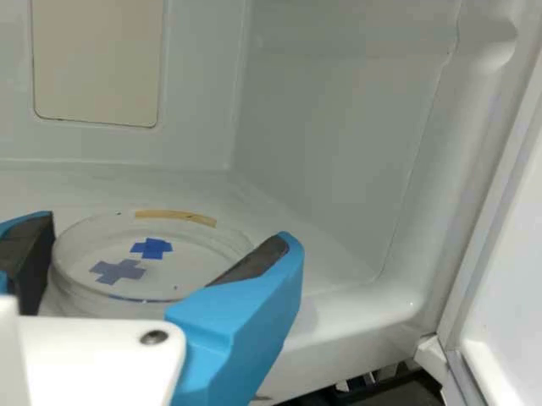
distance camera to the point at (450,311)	195 millimetres
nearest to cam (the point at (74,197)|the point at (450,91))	the point at (450,91)
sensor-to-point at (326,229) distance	267 millimetres
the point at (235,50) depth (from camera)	370 millimetres
